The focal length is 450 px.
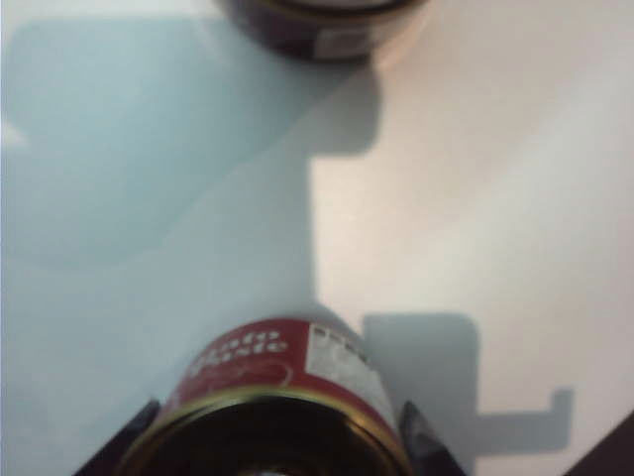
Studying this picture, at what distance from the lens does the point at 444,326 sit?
114 mm

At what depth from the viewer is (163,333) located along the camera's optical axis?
0.108 meters

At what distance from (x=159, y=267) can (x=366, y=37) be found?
0.221ft

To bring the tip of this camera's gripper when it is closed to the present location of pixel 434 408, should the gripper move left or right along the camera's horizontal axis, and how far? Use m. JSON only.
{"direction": "right", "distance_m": 0.038}

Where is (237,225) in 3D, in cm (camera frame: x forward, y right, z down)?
(10.5, -2.1, -0.3)

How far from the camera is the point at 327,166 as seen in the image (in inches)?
4.10

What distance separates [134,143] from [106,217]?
0.018 metres

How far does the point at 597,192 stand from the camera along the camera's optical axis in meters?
0.111

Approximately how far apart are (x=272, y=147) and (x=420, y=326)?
57 millimetres

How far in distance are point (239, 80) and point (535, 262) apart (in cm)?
8.3

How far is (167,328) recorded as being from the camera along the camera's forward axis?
0.108 meters

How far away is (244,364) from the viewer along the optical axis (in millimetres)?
83

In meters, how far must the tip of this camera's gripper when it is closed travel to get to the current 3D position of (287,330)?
0.018

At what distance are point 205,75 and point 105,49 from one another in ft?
0.069

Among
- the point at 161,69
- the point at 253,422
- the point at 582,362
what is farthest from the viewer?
the point at 582,362

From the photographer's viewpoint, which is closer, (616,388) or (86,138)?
(86,138)

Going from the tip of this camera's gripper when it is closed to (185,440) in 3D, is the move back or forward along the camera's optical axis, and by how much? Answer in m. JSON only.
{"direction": "back", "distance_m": 0.022}

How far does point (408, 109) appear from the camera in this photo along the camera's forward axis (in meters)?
0.103

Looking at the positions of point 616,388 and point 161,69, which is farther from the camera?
point 616,388

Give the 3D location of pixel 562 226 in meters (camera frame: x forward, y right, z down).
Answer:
(0.111, 0.058, -0.003)

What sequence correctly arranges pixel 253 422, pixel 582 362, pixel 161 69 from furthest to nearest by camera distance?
1. pixel 582 362
2. pixel 161 69
3. pixel 253 422

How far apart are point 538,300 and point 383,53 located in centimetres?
7.2

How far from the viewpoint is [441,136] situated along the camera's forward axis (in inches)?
4.13

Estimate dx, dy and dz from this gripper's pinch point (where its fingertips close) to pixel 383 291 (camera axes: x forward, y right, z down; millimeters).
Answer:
(16, 24, -25)

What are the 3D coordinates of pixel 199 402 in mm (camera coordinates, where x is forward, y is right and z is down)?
(74, -21, 27)

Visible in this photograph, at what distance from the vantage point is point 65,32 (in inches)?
3.72

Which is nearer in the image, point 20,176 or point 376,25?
point 376,25
